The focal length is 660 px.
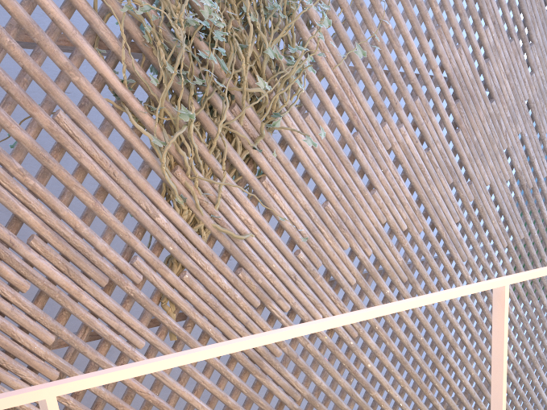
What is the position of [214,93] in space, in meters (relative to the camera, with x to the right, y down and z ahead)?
(-0.18, -0.32, 2.39)

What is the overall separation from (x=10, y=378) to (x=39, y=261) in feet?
1.06

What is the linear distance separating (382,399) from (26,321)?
169cm

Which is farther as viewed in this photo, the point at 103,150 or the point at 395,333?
the point at 395,333

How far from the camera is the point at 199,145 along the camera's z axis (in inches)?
92.0

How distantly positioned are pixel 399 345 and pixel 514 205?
1139 millimetres

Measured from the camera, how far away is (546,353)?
170 inches

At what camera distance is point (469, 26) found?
3.52 meters

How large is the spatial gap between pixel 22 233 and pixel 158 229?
4.75 feet

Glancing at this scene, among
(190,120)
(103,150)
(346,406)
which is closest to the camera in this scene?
(103,150)

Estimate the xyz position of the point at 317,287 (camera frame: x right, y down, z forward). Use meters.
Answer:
(0.17, 0.30, 2.68)

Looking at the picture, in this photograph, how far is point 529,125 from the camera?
13.0 ft

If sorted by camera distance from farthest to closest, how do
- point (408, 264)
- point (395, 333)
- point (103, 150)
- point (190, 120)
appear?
point (408, 264), point (395, 333), point (190, 120), point (103, 150)

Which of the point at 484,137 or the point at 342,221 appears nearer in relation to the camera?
the point at 342,221

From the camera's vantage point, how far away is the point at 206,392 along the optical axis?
12.8ft

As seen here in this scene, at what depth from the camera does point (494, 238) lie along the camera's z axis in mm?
3710

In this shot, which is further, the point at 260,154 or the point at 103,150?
the point at 260,154

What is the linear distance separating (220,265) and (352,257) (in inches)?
30.9

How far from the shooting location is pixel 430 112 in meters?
3.28

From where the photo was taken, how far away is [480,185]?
361 cm

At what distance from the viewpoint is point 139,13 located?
83.6 inches

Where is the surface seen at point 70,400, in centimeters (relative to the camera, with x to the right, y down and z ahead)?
(-59, 53, 189)

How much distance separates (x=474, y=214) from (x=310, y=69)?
1315 mm
